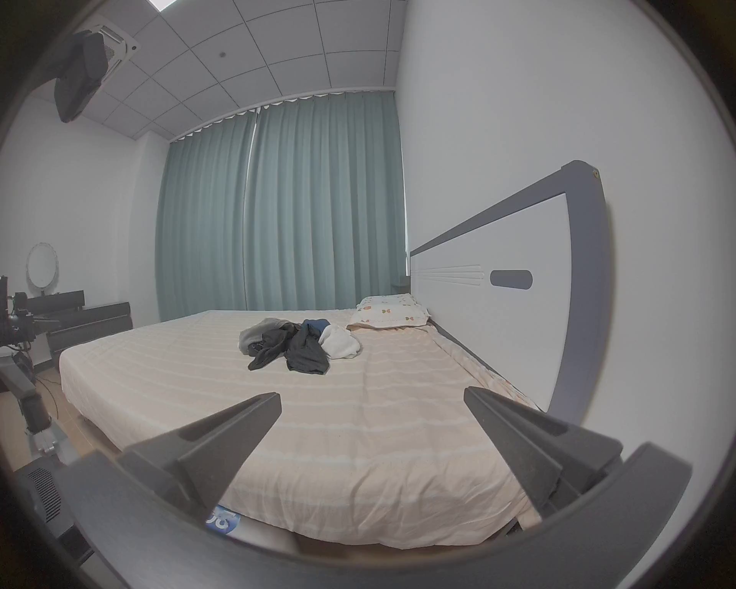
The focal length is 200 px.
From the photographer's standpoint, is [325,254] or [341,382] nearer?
[341,382]

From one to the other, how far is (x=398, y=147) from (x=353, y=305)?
68.47 inches

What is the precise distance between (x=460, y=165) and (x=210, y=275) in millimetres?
2563

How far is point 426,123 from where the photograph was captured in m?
0.903

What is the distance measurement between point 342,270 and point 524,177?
173.1 cm

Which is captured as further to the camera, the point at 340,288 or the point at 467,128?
the point at 340,288

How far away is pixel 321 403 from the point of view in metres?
0.413

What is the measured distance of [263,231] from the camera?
188.4 cm

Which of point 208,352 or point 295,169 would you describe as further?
point 295,169

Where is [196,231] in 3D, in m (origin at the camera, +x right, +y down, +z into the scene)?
(-2.076, -0.767, 1.882)

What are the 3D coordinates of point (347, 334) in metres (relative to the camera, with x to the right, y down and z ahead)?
(-0.075, 0.147, 0.719)

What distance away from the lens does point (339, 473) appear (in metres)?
0.234

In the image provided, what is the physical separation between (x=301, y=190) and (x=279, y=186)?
25.5 centimetres

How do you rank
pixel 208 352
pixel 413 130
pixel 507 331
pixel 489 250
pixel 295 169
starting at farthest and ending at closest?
pixel 295 169
pixel 413 130
pixel 208 352
pixel 489 250
pixel 507 331

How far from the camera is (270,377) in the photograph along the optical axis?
0.521 metres

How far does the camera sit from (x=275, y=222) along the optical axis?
1.875m

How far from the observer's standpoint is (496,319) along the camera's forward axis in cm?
44.8

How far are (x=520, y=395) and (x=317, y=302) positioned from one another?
1.840 m

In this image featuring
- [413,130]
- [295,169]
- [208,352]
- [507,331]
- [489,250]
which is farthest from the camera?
[295,169]

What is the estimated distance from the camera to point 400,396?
0.432 m

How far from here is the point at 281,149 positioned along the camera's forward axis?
5.859 ft

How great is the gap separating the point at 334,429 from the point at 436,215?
0.976m

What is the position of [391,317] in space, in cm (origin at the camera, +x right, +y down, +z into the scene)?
(12.3, 11.9, 101.5)
